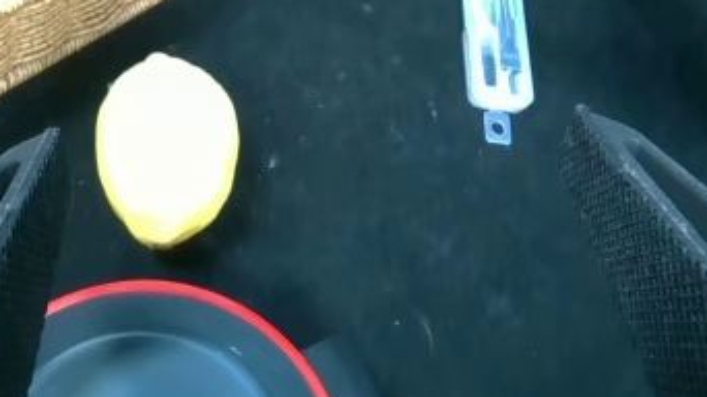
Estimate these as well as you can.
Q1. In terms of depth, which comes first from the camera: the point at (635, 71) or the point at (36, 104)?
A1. The point at (36, 104).

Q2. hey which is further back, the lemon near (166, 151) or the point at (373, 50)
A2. The point at (373, 50).

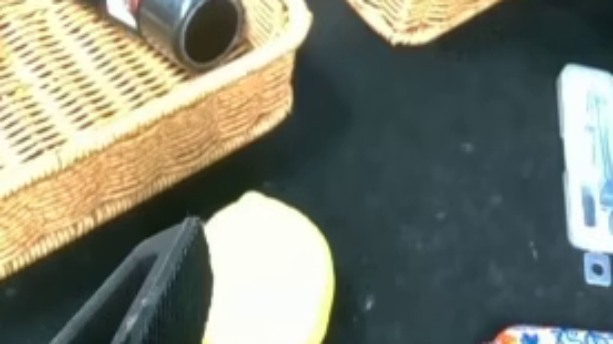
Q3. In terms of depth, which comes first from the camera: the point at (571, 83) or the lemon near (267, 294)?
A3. The lemon near (267, 294).

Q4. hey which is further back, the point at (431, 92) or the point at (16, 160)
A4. The point at (431, 92).

